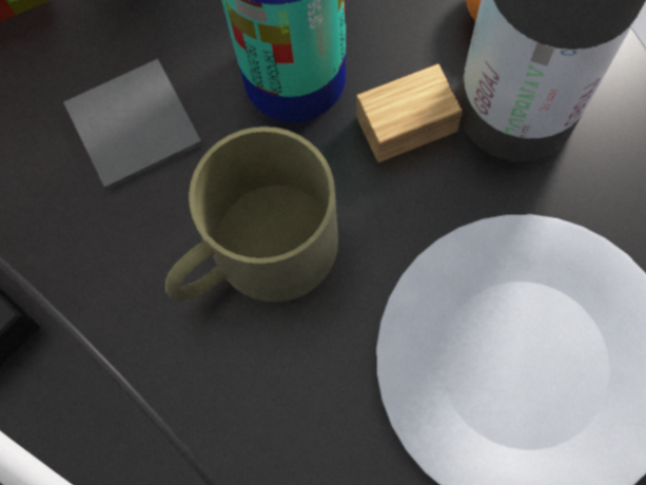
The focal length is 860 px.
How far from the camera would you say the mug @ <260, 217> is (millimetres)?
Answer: 602 millimeters
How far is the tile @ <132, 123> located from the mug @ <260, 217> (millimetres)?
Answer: 118 millimeters
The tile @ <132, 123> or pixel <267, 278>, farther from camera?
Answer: The tile @ <132, 123>
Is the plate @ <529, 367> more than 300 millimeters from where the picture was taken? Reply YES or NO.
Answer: YES
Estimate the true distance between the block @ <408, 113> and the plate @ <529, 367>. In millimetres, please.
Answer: 190 millimeters
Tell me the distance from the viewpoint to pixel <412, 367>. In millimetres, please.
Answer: 558 millimeters
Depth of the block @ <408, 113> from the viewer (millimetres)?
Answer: 589 millimeters
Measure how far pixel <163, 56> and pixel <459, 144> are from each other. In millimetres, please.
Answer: 230 millimeters
